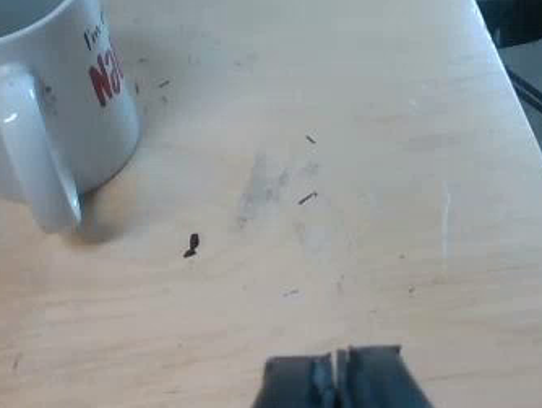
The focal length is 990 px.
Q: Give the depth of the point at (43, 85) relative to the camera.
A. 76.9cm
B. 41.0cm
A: B.
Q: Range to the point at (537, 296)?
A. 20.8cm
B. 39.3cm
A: B.
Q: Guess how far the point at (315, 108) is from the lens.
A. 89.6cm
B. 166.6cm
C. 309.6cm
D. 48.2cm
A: D.
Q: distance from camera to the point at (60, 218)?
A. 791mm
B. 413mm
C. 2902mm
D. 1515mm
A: B.
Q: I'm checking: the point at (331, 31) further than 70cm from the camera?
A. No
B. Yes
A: A.
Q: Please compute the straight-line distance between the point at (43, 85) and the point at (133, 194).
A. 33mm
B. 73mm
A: B.
